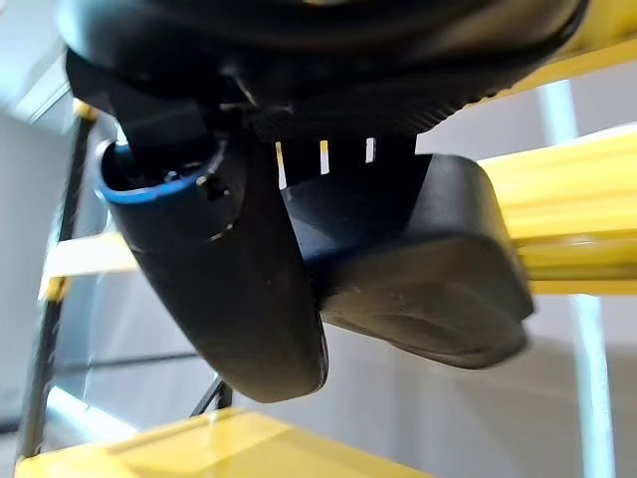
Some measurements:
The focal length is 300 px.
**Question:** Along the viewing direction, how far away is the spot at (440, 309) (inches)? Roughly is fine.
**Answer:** Approximately 4 inches.

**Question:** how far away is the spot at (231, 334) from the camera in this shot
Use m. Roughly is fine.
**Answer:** Approximately 0.07 metres.

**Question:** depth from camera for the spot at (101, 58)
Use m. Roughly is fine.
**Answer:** Approximately 0.05 metres.

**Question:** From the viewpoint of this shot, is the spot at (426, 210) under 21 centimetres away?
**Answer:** Yep.

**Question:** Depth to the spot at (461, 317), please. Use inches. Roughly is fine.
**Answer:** Approximately 4 inches.

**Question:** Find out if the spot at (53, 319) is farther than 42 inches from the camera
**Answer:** Nope.

